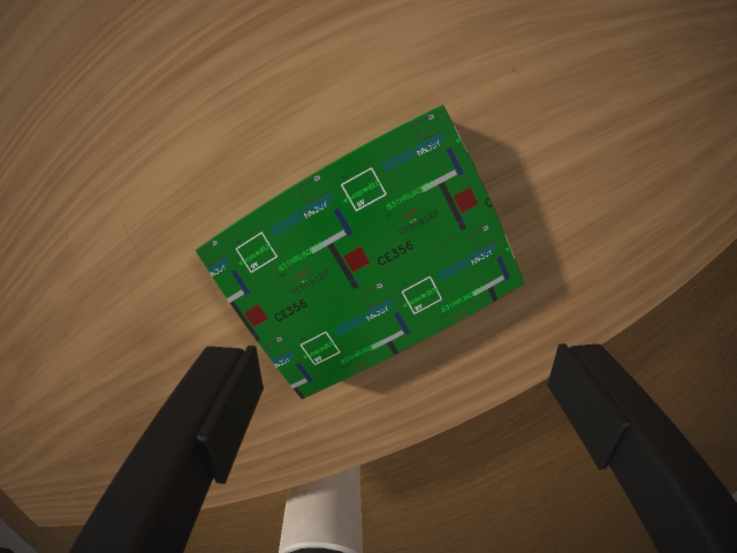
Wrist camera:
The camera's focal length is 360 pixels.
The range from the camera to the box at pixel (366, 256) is 7 inches.
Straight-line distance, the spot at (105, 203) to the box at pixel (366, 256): 7 inches.
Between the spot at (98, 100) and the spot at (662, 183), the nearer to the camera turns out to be the spot at (98, 100).
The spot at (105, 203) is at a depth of 8 inches.
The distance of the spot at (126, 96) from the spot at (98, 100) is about 1 inch.
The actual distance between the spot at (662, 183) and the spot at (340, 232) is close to 10 inches.
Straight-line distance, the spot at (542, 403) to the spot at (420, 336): 47 inches.
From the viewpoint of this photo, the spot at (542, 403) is 45 inches away.
